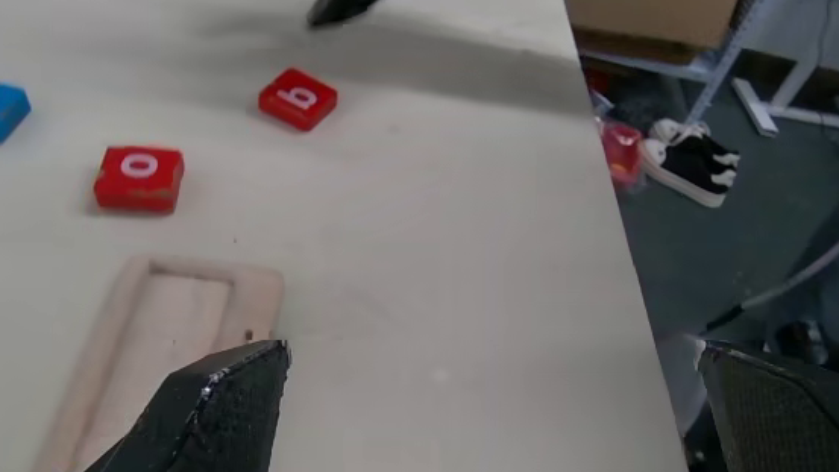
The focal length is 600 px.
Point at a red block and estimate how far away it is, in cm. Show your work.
Pixel: (296, 99)
Edge pixels: (269, 85), (326, 114)
Size in the image = sqrt((326 - 269)^2 + (114 - 85)^2) = 64 px
Actual size: about 3.2 cm
Distance = focal length * actual size / size in the image = 600 * 3.2 / 64 = 30.0 cm
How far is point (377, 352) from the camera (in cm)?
22.6
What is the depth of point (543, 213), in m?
0.297
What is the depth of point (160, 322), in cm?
21.4
